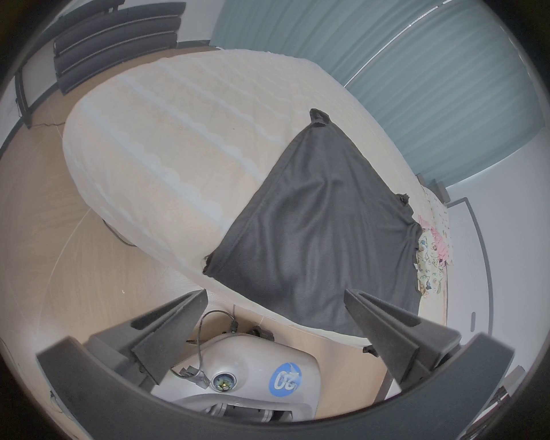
Prompt: Not the pixel distance, the real one: how far is the spot at pixel [357, 197] from the spot at pixel [331, 214]?
a. 0.053 metres b. 0.100 metres
Response: b. 0.100 metres

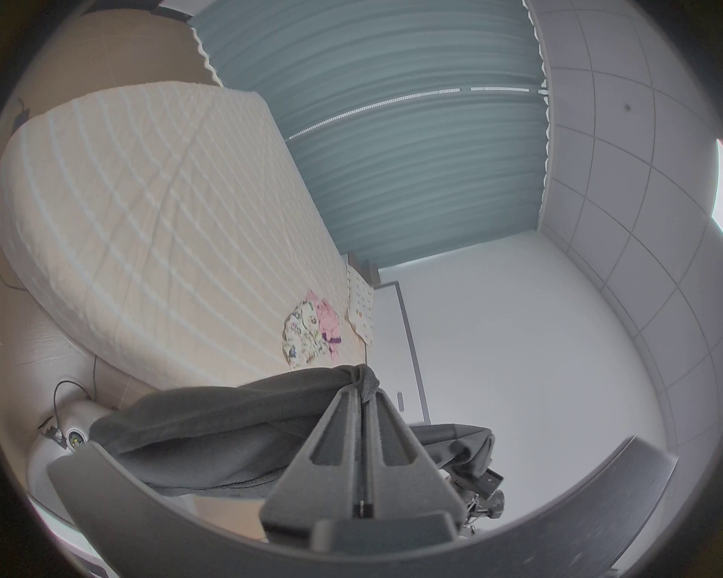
Prompt: Not the pixel distance, the real one: how far is the spot at pixel [304, 251] from the spot at pixel [508, 142]?
a. 2.143 metres b. 4.097 metres c. 1.121 metres
Response: a. 2.143 metres

